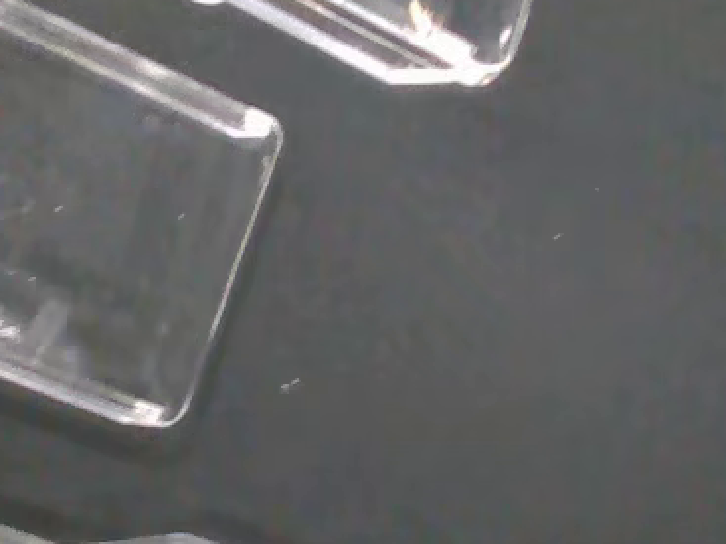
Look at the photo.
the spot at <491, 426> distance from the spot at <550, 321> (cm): 4.1
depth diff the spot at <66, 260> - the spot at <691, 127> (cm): -9.6
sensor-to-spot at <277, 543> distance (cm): 32.0
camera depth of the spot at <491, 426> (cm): 35.4
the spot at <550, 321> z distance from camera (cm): 37.3
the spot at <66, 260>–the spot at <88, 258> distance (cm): 0.6
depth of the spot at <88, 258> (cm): 32.4
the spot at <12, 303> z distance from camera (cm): 31.3
